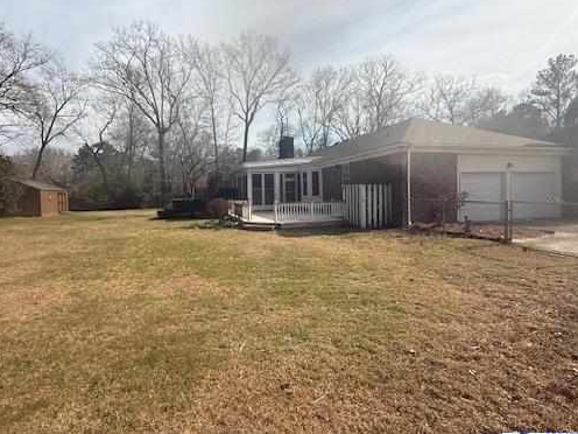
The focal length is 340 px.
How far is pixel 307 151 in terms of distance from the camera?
43665 millimetres

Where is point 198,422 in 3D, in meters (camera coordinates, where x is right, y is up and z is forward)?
(-0.64, -1.44, 2.46)

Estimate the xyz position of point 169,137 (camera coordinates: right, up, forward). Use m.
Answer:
(-13.24, 8.87, 37.08)

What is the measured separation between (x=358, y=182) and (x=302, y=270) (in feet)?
31.0

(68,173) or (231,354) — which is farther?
(68,173)

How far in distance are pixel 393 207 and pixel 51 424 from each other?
39.6 ft

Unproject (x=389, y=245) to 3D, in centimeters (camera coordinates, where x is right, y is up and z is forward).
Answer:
(268, -74, 936)

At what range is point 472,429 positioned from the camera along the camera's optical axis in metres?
2.39

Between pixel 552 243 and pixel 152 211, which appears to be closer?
pixel 552 243

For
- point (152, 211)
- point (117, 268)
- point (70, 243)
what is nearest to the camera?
point (117, 268)

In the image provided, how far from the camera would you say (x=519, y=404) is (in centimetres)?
266

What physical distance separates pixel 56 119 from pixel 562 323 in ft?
143

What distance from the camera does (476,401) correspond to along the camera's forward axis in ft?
8.78

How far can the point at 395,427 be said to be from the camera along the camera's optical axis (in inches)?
94.6

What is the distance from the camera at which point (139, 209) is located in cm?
3491

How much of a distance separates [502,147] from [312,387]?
45.5ft

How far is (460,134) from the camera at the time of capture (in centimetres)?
1414

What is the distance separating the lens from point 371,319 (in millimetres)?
4246

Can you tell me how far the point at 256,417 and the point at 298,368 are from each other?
71cm

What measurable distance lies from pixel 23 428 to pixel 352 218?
12406mm

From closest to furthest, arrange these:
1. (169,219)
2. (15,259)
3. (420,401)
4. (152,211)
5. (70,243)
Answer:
1. (420,401)
2. (15,259)
3. (70,243)
4. (169,219)
5. (152,211)

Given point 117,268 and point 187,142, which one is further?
point 187,142

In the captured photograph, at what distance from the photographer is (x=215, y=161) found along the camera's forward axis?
37.3 meters
